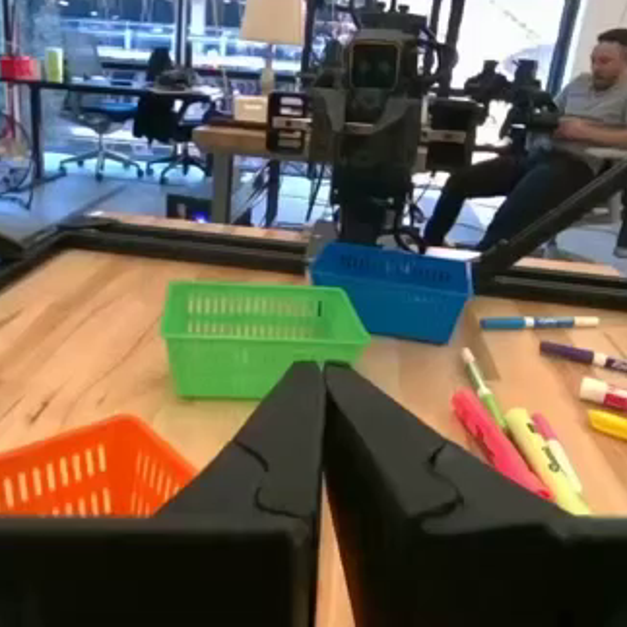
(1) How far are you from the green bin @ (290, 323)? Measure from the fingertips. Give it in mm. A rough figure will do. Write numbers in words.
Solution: Four hundred forty-four millimetres.
